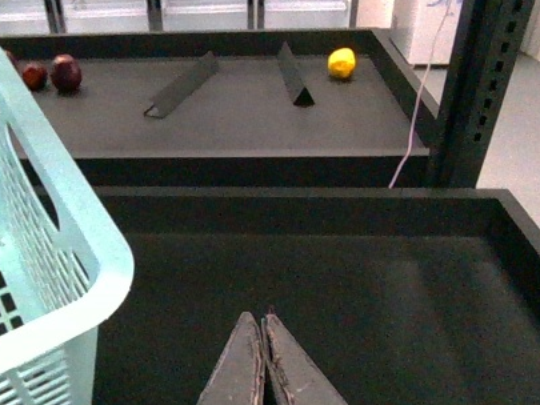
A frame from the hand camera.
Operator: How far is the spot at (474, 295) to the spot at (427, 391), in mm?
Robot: 186 millimeters.
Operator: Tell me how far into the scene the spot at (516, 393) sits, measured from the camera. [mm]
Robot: 588 millimeters.
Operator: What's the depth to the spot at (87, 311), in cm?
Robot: 23.2 centimeters.
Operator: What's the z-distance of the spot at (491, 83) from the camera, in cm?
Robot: 73.2 centimeters.
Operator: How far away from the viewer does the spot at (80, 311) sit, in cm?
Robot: 23.2 centimeters.
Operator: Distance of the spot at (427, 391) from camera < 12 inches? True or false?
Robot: False.
